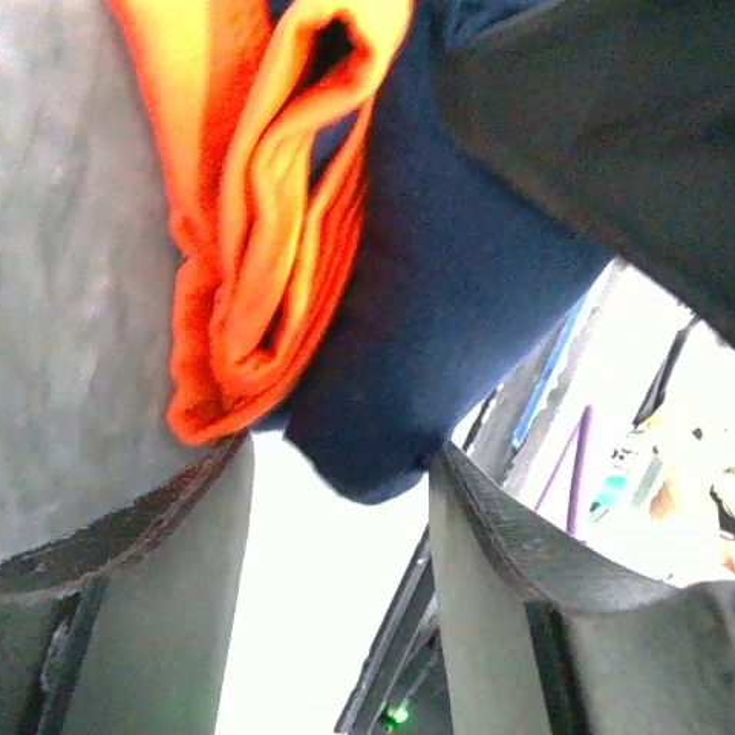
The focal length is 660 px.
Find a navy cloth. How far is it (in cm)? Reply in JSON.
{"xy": [475, 271], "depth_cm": 12.6}
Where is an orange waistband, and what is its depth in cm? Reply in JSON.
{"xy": [262, 230], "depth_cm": 10.9}
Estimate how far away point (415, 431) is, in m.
0.14
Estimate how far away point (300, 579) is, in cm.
21.5
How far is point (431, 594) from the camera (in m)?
0.33
